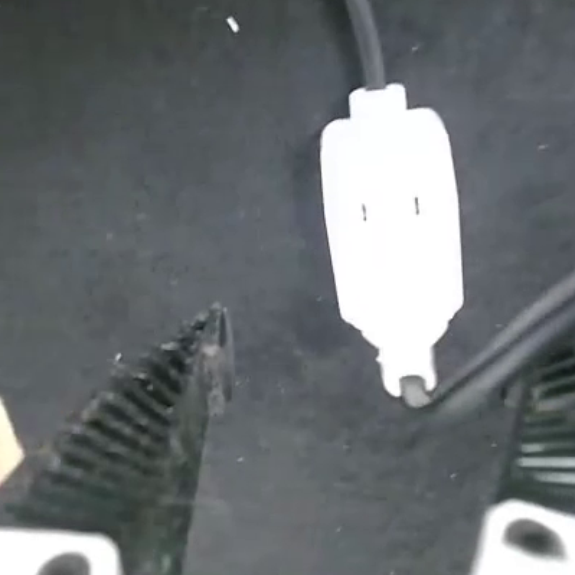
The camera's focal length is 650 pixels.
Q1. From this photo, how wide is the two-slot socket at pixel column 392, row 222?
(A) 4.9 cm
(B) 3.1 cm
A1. B

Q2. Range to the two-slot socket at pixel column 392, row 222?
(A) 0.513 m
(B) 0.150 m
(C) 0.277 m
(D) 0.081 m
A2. B

